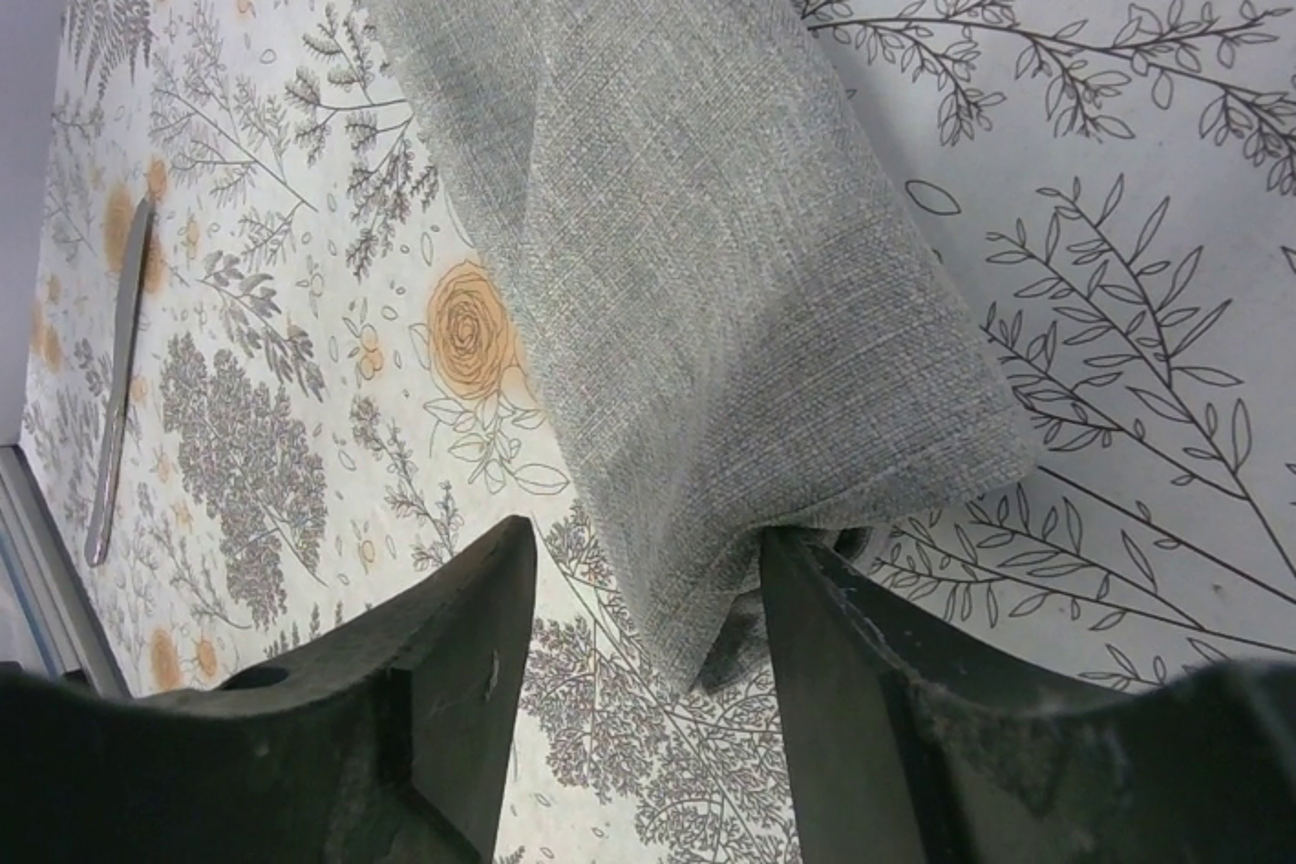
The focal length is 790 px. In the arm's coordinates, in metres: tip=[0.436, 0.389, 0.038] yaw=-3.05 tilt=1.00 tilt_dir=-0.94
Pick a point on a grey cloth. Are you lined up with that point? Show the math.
Grey cloth: pixel (775, 393)
Spot straight below the gripper: (669, 526)
Offset right in the picture ≈ 0.023 m
Offset up in the picture ≈ 0.026 m
Picture right, in the arm's axes = (cos(yaw), sin(yaw)) = (cos(-3.05), sin(-3.05)) = (-0.996, -0.091)
Picture up, in the arm's axes = (-sin(yaw), cos(yaw)) = (0.091, -0.996)
Move = offset right × picture right + offset up × picture up = 0.023 × (-0.996, -0.091) + 0.026 × (0.091, -0.996) = (-0.021, -0.028) m
Goal = tip + move = (0.436, 0.389) + (-0.021, -0.028) = (0.415, 0.361) m
Distance to move = √((-0.021)² + (-0.028)²) = 0.035 m
Lined up (within 0.02 m)? 0.035 ≥ 0.02, so no
